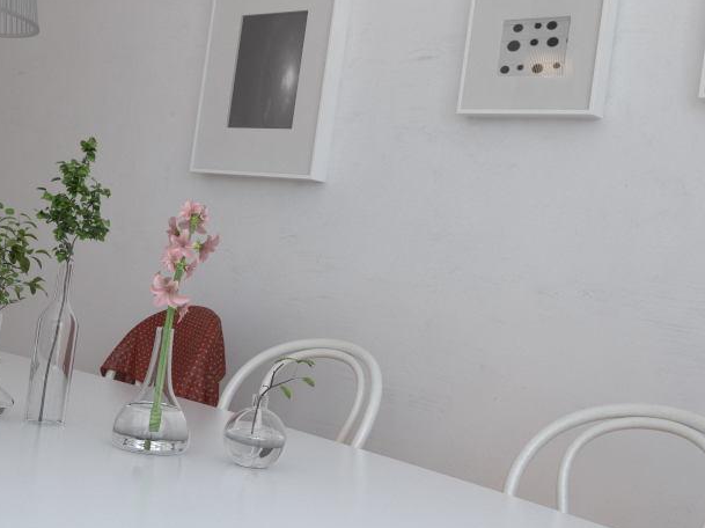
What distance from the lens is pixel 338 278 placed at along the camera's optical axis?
236cm

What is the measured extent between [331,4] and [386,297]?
70 cm

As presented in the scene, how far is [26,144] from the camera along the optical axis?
10.6ft

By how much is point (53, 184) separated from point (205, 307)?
3.23 feet

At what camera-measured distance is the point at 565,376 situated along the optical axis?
197 centimetres

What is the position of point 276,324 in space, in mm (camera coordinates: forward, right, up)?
(2469, -184, -146)

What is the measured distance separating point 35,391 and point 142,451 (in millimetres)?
213

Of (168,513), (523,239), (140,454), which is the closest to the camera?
(168,513)

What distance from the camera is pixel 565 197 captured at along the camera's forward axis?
2.01m

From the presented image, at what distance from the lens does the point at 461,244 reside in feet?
7.06

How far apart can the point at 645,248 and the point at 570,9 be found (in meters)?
0.49

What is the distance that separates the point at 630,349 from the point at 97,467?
1050 mm

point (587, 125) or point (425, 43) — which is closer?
point (587, 125)

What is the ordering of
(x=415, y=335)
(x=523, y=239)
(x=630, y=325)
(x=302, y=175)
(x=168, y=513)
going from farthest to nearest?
(x=302, y=175), (x=415, y=335), (x=523, y=239), (x=630, y=325), (x=168, y=513)

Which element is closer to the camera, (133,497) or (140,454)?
(133,497)

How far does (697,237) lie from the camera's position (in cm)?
183

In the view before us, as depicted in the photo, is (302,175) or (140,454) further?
(302,175)

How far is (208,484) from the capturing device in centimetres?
123

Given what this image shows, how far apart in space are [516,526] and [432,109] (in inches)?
46.9

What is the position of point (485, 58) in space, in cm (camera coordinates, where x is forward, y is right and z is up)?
(211, 27, 42)

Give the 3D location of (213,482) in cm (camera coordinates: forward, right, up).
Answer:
(125, -17, -27)

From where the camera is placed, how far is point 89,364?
2915 millimetres

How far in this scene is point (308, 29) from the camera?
2.43 meters
